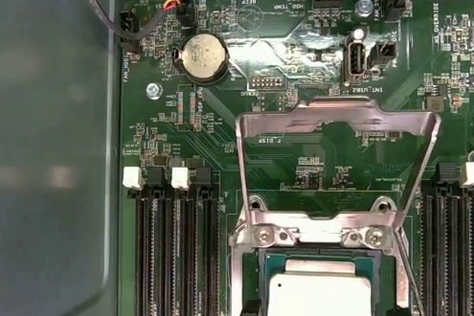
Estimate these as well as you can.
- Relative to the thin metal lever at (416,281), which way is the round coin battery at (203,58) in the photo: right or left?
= left
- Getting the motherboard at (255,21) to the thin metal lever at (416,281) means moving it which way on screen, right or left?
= right
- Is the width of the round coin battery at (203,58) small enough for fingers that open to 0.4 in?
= No
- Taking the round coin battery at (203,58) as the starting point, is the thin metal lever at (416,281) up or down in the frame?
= down
